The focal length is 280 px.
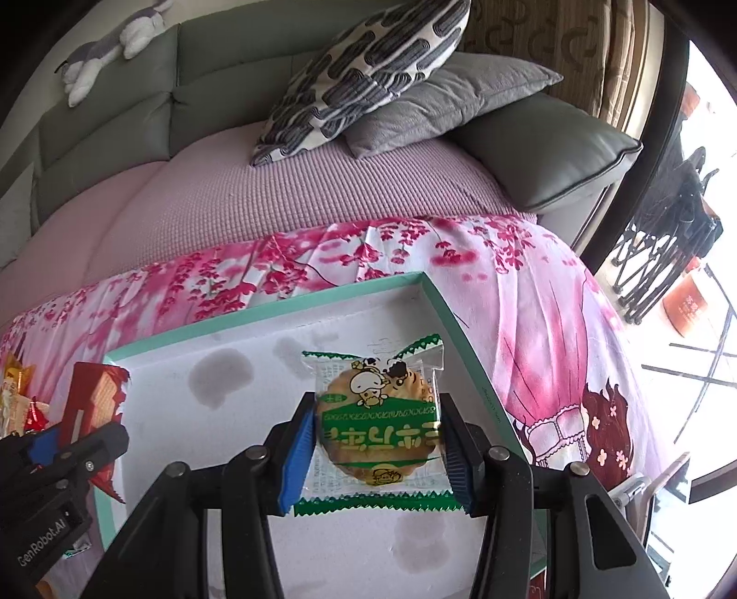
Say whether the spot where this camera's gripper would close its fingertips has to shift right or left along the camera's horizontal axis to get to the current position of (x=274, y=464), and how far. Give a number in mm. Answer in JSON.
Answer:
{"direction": "left", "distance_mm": 29}

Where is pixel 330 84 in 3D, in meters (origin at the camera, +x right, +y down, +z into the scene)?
(-0.062, -0.342, 0.290)

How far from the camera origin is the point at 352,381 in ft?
0.35

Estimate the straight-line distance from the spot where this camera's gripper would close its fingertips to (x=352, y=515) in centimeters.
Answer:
8.3

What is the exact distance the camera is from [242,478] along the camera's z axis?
0.203 feet

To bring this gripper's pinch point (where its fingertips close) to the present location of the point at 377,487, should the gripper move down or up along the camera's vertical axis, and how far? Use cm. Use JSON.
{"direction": "down", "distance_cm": 2.1}

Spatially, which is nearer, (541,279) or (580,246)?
(541,279)

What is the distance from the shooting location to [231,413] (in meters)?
0.18

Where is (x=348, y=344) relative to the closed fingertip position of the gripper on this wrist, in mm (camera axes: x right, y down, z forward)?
(-20, -21, 86)

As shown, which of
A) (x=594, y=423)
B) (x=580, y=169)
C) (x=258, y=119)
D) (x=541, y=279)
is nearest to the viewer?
(x=594, y=423)

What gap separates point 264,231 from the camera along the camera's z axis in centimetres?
30.2

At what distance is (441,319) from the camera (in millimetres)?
212

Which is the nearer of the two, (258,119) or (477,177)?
(477,177)

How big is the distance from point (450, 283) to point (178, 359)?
25.2cm

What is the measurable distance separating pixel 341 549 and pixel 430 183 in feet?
1.37

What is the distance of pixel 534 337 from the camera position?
22.1 cm

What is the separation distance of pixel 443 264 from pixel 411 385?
191mm

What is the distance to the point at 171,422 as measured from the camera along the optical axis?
168mm

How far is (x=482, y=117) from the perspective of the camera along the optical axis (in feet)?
1.23

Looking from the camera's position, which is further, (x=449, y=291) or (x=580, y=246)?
(x=580, y=246)

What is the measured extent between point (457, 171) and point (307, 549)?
48.5 cm

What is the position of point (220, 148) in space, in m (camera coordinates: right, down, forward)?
(-0.317, -0.365, 0.438)

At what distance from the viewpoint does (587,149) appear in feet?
0.94

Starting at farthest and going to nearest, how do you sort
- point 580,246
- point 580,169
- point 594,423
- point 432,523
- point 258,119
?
point 258,119 → point 580,246 → point 580,169 → point 594,423 → point 432,523

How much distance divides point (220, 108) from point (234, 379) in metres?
0.80

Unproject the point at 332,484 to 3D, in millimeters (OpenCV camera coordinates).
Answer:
(-15, 56, 89)

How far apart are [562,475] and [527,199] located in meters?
0.41
